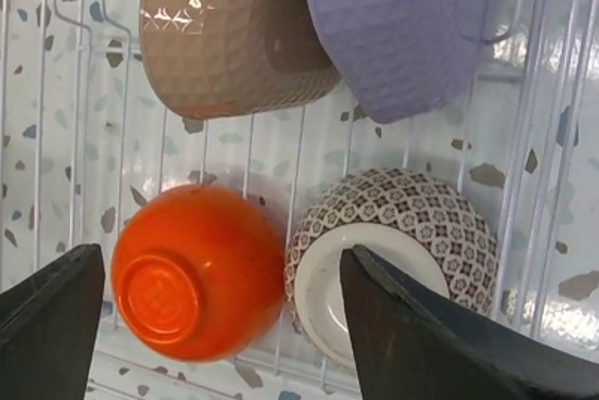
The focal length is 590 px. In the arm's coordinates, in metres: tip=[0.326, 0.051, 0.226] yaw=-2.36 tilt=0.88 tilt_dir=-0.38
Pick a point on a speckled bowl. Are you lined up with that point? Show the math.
Speckled bowl: pixel (407, 215)
Where the gripper would land, going straight down: (359, 199)
Offset right in the picture ≈ 0.023 m
Offset up in the picture ≈ -0.007 m
Picture right, in the arm's axes = (cos(yaw), sin(yaw)) = (cos(-2.36), sin(-2.36)) = (-0.710, -0.704)
Picture up, in the arm's axes = (-sin(yaw), cos(yaw)) = (0.704, -0.710)
Move = offset right × picture right + offset up × picture up = 0.023 × (-0.710, -0.704) + (-0.007) × (0.704, -0.710) = (-0.021, -0.011) m
Target = tip + move = (0.326, 0.051) + (-0.021, -0.011) = (0.305, 0.040) m
Distance to move = √((-0.021)² + (-0.011)²) = 0.024 m
Lined up (within 0.02 m)? 0.024 ≥ 0.02, so no
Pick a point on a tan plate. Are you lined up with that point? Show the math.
Tan plate: pixel (231, 47)
Where the gripper would land, going straight down: (359, 199)
Offset right in the picture ≈ -0.026 m
Offset up in the picture ≈ 0.062 m
Picture right, in the arm's axes = (cos(yaw), sin(yaw)) = (cos(-2.36), sin(-2.36)) = (-0.710, -0.704)
Picture up, in the arm's axes = (-sin(yaw), cos(yaw)) = (0.704, -0.710)
Move = offset right × picture right + offset up × picture up = -0.026 × (-0.710, -0.704) + 0.062 × (0.704, -0.710) = (0.062, -0.026) m
Target = tip + move = (0.326, 0.051) + (0.062, -0.026) = (0.388, 0.025) m
Distance to move = √(0.062² + (-0.026)²) = 0.067 m
Lined up (within 0.02 m)? 0.067 ≥ 0.02, so no
